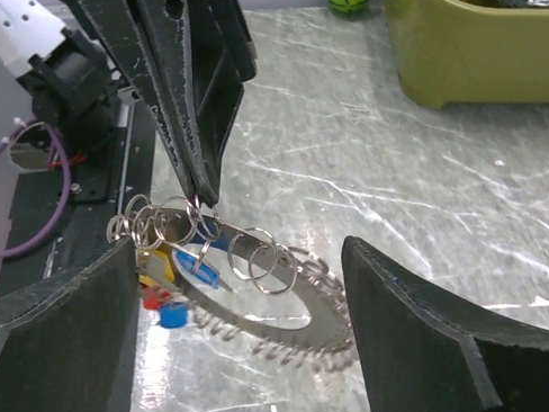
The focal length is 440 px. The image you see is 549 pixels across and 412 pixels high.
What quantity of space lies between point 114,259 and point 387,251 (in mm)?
409

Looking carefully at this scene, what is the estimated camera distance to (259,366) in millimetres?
432

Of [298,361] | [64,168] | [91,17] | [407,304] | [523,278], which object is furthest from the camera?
[64,168]

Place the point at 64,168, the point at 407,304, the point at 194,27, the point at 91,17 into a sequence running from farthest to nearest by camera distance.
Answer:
1. the point at 64,168
2. the point at 194,27
3. the point at 91,17
4. the point at 407,304

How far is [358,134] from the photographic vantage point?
22.82 inches

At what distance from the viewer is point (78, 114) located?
1.535ft

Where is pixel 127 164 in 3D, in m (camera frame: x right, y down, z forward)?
(-0.187, -0.052, 0.552)

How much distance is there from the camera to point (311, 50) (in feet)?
2.173

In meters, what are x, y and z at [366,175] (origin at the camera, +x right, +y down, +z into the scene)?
(0.112, -0.038, 0.548)

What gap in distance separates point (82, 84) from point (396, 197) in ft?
1.230

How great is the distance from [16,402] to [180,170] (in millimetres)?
119

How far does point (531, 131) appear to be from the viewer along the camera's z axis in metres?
0.586

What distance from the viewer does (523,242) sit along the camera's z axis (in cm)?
50.5

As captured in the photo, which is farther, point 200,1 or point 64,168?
point 64,168

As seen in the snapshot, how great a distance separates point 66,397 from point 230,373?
354 mm

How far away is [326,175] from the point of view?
0.547 metres

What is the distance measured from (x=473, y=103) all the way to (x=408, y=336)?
23.58 inches

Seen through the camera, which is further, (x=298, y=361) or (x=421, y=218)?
(x=421, y=218)

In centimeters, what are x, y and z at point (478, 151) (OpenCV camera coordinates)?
(25.8, -6.9, 56.9)

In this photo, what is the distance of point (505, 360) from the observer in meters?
0.055

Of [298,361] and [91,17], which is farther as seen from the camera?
[298,361]

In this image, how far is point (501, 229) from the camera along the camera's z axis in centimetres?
51.2

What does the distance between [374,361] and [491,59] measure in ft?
1.623
